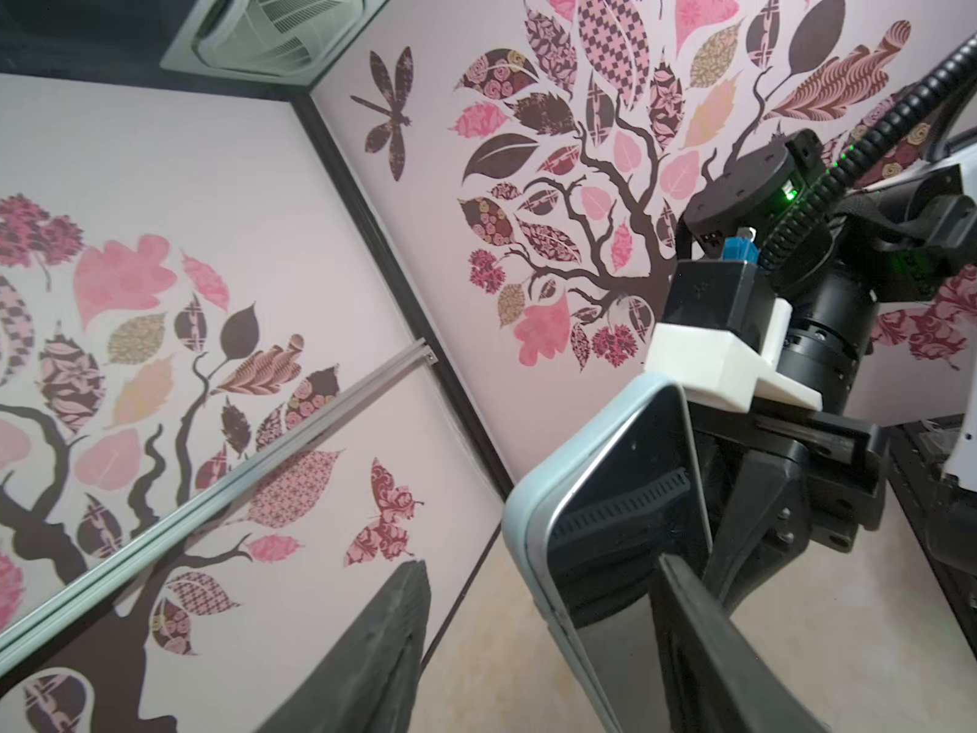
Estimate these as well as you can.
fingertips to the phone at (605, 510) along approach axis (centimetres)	2.6
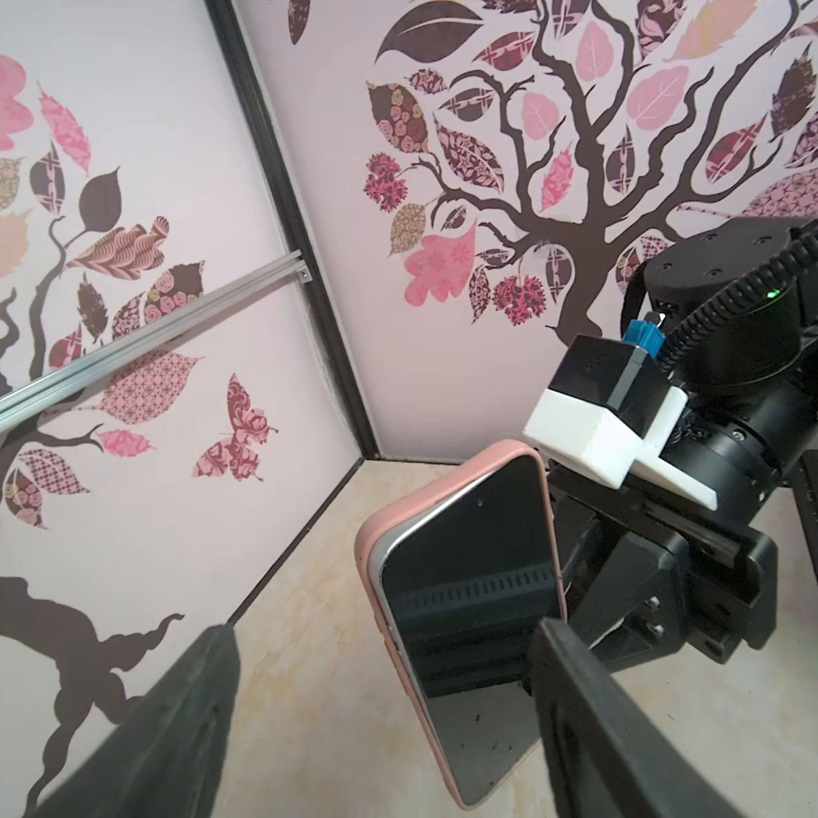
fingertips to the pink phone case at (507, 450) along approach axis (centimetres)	7.0
